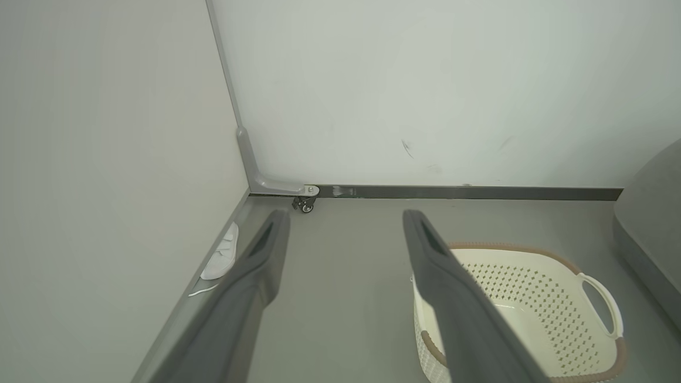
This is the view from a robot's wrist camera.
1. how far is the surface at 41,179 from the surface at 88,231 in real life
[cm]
8.9 cm
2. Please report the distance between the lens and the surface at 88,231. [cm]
36.6 cm
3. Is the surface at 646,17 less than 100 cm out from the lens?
yes
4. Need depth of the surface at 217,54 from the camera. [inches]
25.1 in
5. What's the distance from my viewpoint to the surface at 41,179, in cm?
30.5 cm
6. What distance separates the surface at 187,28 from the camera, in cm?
52.6 cm
